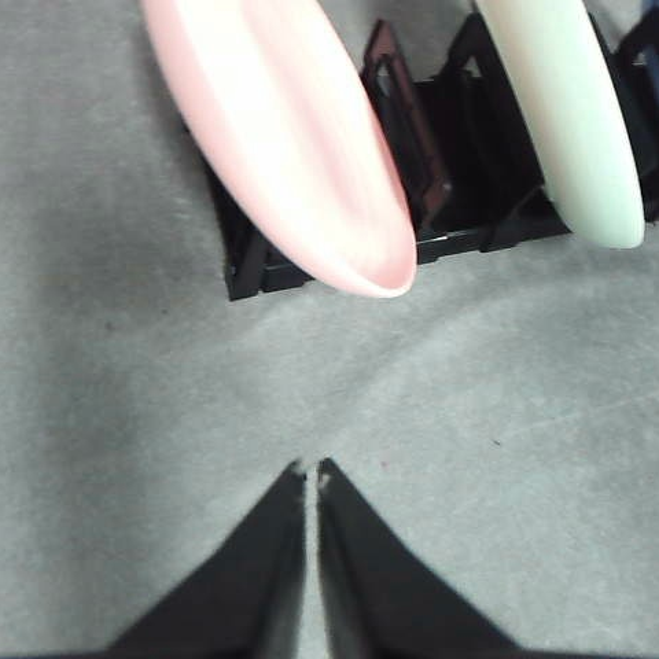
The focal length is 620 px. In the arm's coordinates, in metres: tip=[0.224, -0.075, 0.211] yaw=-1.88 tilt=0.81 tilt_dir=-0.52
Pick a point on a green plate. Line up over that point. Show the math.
Green plate: pixel (563, 111)
Where the gripper would land: (228, 557)
Error right in the picture ≈ 0.112 m
Error up in the picture ≈ 0.159 m
Picture right, in the arm's axes = (cos(yaw), sin(yaw)) = (cos(-1.88), sin(-1.88)) = (-0.304, -0.953)
Picture up, in the arm's axes = (-sin(yaw), cos(yaw)) = (0.953, -0.304)
Move = error right × picture right + error up × picture up = 0.112 × (-0.304, -0.953) + 0.159 × (0.953, -0.304) = (0.117, -0.155) m
Goal = tip + move = (0.224, -0.075) + (0.117, -0.155) = (0.341, -0.230) m
Length of the move = √(0.117² + (-0.155)²) = 0.194 m
Already lined up (within 0.02 m)? 0.194 ≥ 0.02, so no
